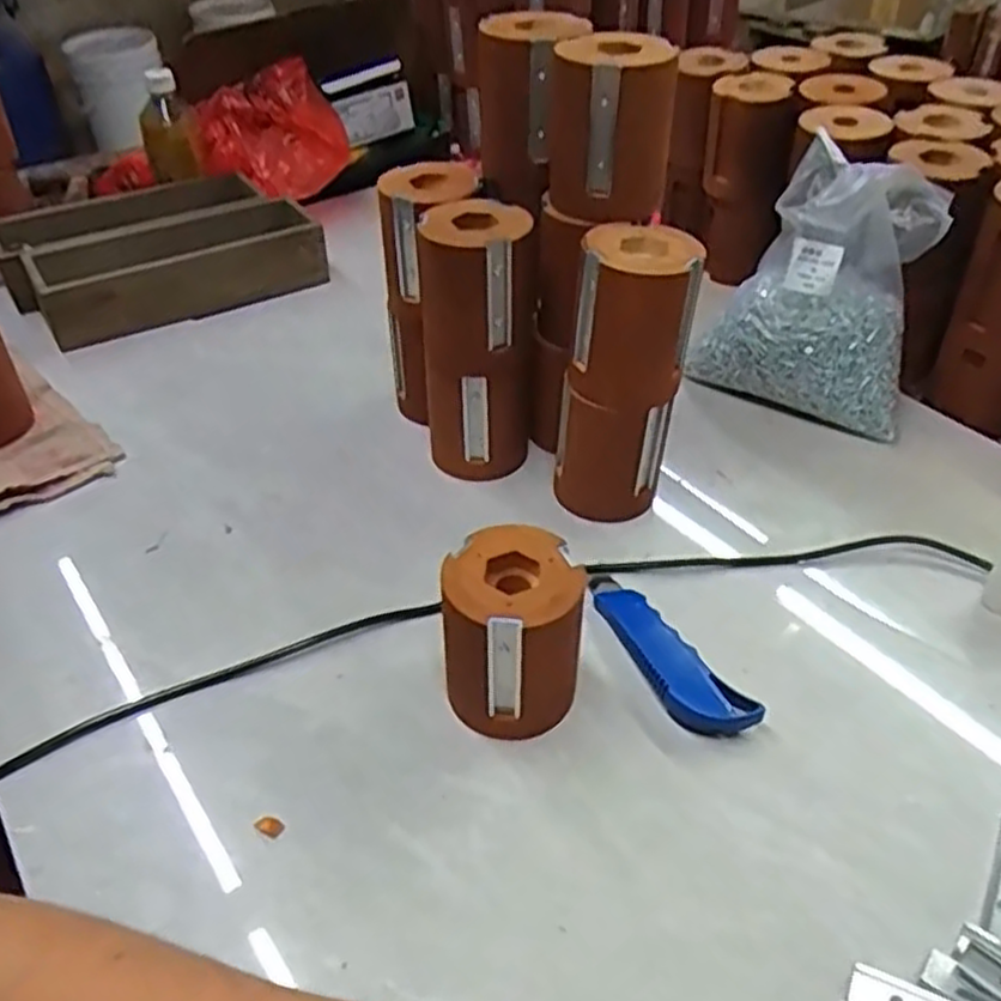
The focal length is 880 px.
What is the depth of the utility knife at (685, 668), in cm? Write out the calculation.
Opposite edges: (590, 582), (749, 728)
True span across the view ~ 13.6 cm
Apparent span = sqrt((749 - 590)**2 + (728 - 582)**2) = 216 px
Distance from the camera = focal length * true span / apparent span = 880 * 13.6 / 216 = 55.4 cm
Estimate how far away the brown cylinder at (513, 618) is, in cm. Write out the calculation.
Opposite edges: (513, 524), (513, 739)
True span across the view ~ 12.5 cm
Apparent span = 739 - 524 = 215 px
Distance from the camera = focal length * true span / apparent span = 880 * 12.5 / 215 = 51.2 cm
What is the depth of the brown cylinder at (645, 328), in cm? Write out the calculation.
Opposite edges: (644, 225), (623, 409)
True span across the view ~ 12.5 cm
Apparent span = sqrt((644 - 623)**2 + (409 - 225)**2) = 185 px
Distance from the camera = focal length * true span / apparent span = 880 * 12.5 / 185 = 59.5 cm
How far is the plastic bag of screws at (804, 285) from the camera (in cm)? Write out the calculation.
Opposite edges: (822, 127), (733, 392)
True span across the view ~ 23.5 cm
Apparent span = sqrt((822 - 733)**2 + (392 - 127)**2) = 280 px
Distance from the camera = focal length * true span / apparent span = 880 * 23.5 / 280 = 73.9 cm
